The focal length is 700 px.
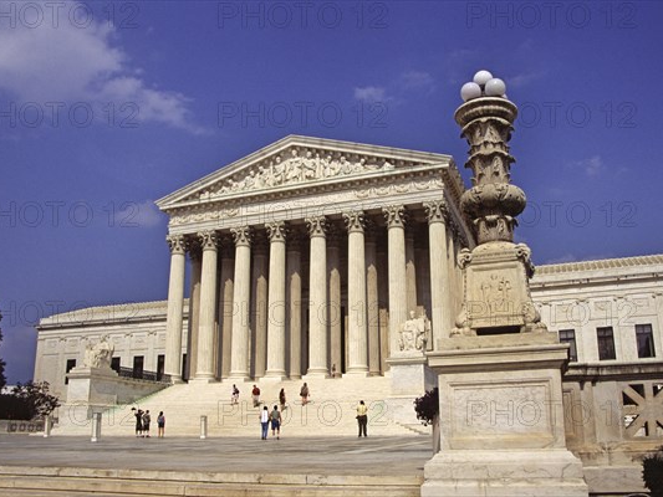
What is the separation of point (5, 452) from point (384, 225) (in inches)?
1241

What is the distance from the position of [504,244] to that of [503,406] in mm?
1912

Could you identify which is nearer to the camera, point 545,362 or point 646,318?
point 545,362

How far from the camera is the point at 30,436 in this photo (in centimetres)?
3260

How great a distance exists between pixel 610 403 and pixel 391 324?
33.2 m

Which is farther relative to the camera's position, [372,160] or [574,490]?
[372,160]

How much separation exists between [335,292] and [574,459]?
38887 mm

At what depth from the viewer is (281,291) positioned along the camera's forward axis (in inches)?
1757

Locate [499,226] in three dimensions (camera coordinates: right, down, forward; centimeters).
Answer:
(195, -25, 807)

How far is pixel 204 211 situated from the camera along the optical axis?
4804 centimetres

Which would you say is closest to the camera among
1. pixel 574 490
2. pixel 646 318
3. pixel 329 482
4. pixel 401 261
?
pixel 574 490

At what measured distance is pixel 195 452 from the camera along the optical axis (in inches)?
652

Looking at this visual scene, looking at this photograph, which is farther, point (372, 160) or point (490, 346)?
point (372, 160)

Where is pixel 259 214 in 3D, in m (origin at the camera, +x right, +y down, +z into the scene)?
(-4.74, -2.25, 45.84)

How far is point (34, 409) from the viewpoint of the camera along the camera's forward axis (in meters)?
50.6

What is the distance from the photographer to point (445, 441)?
23.2 feet

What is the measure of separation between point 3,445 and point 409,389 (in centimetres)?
1736

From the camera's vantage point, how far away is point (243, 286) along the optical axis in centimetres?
4551

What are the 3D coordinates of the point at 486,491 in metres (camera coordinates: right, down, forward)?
(1.48, 2.31, 6.61)

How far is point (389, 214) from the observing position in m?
42.3

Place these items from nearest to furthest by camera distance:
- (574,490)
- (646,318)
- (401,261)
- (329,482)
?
(574,490) → (329,482) → (401,261) → (646,318)

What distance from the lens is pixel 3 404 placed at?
47921mm

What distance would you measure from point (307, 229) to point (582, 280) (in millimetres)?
24954
